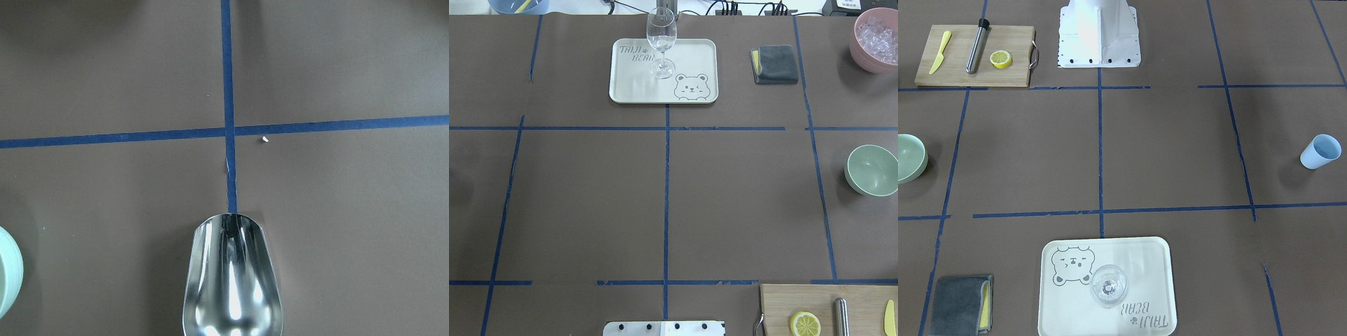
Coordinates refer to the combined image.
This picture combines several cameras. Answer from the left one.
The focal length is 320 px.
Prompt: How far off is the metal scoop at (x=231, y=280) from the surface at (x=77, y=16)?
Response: 345 millimeters

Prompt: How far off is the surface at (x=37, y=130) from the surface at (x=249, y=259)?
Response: 285 millimeters

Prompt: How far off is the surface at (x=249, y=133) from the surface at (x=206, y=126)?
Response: 49 millimeters

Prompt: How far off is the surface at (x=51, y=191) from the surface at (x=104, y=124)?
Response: 101 millimeters

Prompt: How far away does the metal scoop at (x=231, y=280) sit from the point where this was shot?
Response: 330 millimeters

